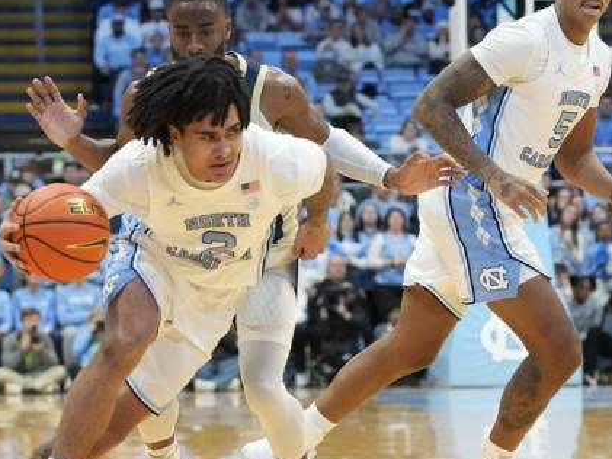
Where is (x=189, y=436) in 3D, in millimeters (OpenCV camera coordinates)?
(-769, 1370, 11411)

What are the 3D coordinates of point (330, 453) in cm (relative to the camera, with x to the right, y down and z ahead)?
(14, 132, 1011)

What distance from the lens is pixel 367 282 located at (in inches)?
714

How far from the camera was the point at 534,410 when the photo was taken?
22.9 ft

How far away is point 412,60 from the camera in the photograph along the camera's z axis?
23.1m

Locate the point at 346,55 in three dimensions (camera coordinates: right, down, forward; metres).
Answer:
(0.53, -2.24, 22.35)

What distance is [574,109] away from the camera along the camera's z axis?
7.15 m

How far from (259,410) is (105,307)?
0.72 meters

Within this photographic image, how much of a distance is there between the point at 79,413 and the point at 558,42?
271 centimetres

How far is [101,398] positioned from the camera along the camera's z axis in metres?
5.58

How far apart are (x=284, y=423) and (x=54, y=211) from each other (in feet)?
4.07

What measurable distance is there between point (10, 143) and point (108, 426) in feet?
54.0

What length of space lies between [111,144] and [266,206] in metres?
0.92

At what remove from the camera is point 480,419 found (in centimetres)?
1268

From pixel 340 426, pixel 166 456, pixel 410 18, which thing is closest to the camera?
pixel 166 456

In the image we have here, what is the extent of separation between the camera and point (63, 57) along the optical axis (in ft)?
81.1

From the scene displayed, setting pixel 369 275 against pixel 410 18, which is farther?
pixel 410 18

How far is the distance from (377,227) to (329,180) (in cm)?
1226

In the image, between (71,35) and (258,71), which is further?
(71,35)

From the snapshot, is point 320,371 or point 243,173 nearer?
point 243,173

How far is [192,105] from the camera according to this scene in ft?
18.6

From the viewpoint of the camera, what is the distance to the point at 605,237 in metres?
18.4

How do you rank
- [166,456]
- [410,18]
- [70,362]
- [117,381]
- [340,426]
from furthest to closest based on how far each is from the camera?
1. [410,18]
2. [70,362]
3. [340,426]
4. [166,456]
5. [117,381]
